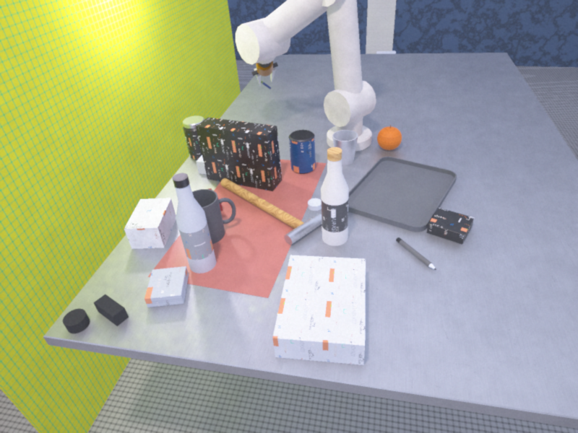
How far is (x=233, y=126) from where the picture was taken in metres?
1.123

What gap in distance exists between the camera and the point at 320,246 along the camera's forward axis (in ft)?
3.180

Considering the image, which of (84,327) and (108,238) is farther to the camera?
(108,238)

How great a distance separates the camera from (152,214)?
100.9 centimetres

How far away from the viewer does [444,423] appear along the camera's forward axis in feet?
4.055

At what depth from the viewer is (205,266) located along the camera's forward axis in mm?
916

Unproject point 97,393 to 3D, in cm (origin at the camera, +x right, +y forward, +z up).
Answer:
(-60.6, 132.2, -56.0)

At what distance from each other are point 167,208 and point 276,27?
0.588 m

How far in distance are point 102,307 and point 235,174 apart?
516 mm

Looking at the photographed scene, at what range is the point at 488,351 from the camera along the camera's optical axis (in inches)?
28.39

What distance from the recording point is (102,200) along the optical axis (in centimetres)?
128.2

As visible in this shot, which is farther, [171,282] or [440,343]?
[171,282]

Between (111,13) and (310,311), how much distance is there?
3.593 feet

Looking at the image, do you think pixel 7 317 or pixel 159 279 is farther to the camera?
pixel 7 317

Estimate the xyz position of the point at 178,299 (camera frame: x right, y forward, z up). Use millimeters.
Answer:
(-223, 846, -167)

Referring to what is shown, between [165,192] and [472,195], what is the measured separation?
844 millimetres

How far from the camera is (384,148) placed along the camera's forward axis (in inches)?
50.93
